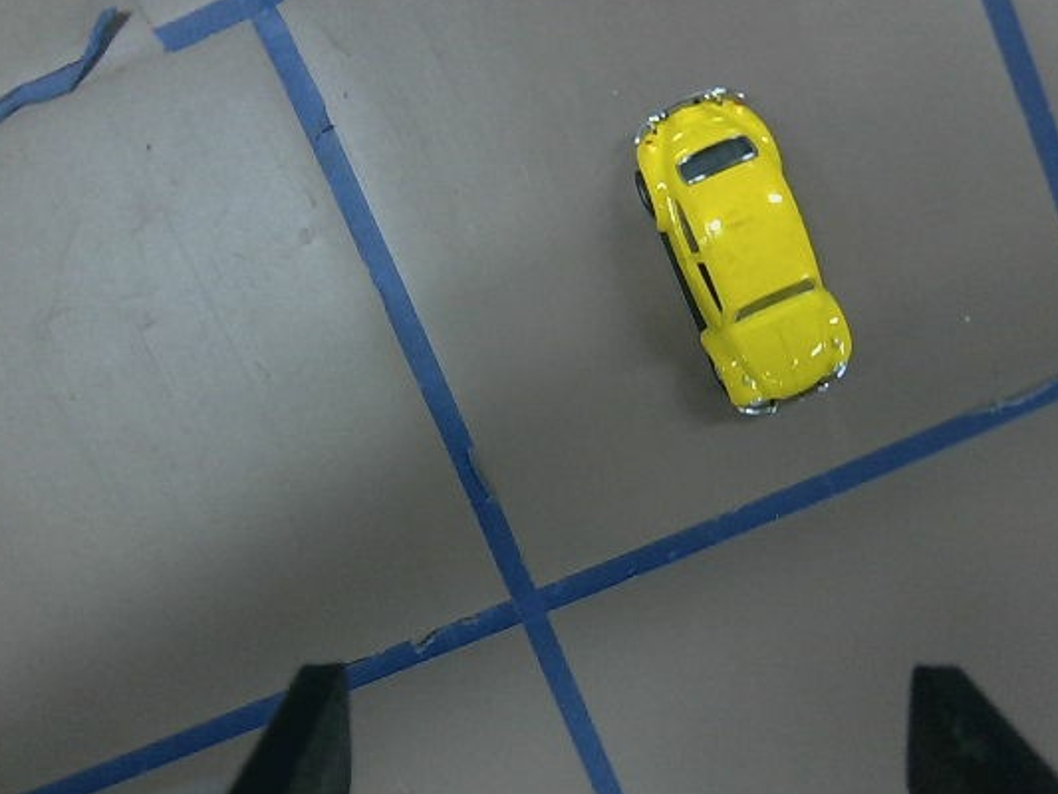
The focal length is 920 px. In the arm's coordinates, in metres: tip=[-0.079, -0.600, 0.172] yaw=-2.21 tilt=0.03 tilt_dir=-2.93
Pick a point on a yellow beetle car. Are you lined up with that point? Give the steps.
Yellow beetle car: at (713, 187)
Where the gripper would land: (571, 452)
Gap right in the picture ≈ 0.046 m
Gap up in the picture ≈ 0.094 m
Picture right, in the arm's axes = (cos(yaw), sin(yaw)) = (cos(-2.21), sin(-2.21)) = (-0.597, -0.803)
Picture up, in the arm's axes = (-sin(yaw), cos(yaw)) = (0.803, -0.597)
Move = gap right × picture right + gap up × picture up = 0.046 × (-0.597, -0.803) + 0.094 × (0.803, -0.597) = (0.048, -0.093) m
Goal = tip + move = (-0.079, -0.600) + (0.048, -0.093) = (-0.031, -0.693) m
Distance to move = √(0.048² + (-0.093)²) = 0.105 m
Lined up (within 0.02 m)? 0.105 ≥ 0.02, so no
